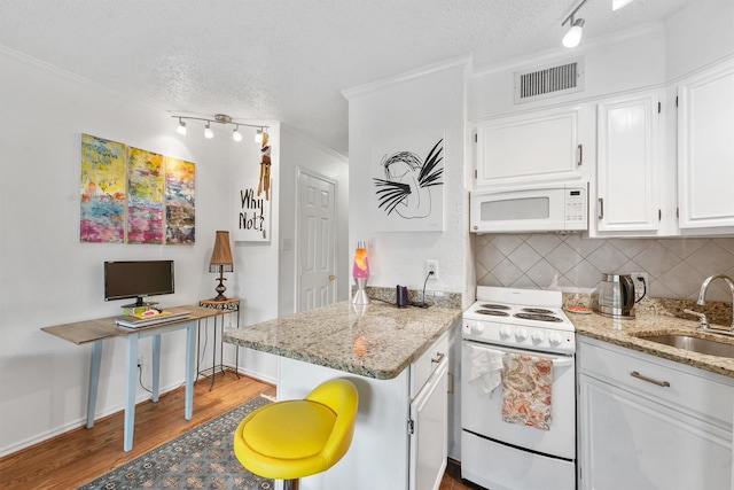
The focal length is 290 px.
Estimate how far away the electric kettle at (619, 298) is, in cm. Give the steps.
Edges: (616, 274), (616, 317)
Actual size ≈ 25.5 cm
Size in pixels = 317 − 274 = 43 px
Depth = focal length × actual size ÷ size in pixels = 290 × 25.5 ÷ 43 = 172.0 cm
